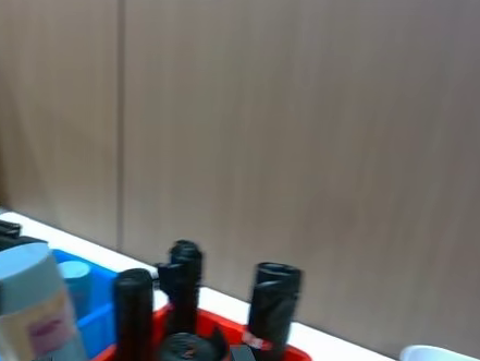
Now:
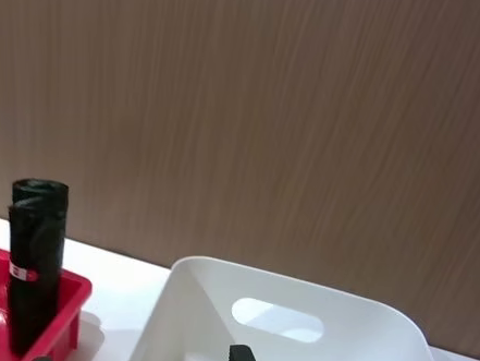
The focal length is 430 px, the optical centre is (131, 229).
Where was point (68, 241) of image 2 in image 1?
hidden
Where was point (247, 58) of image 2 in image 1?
[477, 157]
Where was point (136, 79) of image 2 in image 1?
[352, 173]
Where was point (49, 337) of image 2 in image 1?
out of view
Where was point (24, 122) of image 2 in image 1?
[237, 205]
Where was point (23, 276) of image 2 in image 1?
[258, 345]
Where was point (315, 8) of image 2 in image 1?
out of view
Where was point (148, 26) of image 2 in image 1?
[369, 129]
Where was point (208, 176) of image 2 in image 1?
[424, 264]
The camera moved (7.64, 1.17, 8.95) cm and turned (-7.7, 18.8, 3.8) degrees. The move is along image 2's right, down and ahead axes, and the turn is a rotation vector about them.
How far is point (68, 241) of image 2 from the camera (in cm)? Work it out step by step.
Match in image 1: hidden, so can't triangulate
Depth by eye: about 59.6 cm
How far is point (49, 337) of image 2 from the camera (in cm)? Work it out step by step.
Match in image 1: out of view, so can't triangulate
Depth by eye: about 33.5 cm
